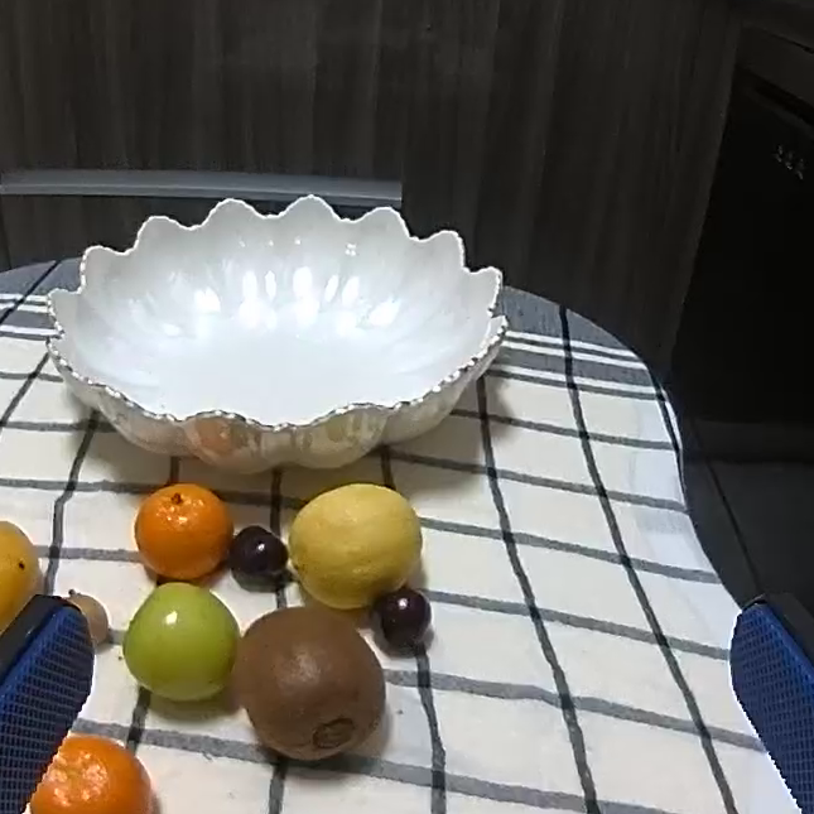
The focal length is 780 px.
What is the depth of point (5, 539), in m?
0.326
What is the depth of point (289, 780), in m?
0.270
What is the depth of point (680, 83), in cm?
90.4
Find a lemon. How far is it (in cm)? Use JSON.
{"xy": [356, 544], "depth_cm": 32.7}
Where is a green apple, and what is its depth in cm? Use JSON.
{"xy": [181, 641], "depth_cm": 27.8}
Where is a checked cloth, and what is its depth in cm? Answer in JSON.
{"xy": [500, 767], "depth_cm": 28.1}
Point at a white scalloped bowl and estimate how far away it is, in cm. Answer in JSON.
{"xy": [278, 330], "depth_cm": 55.5}
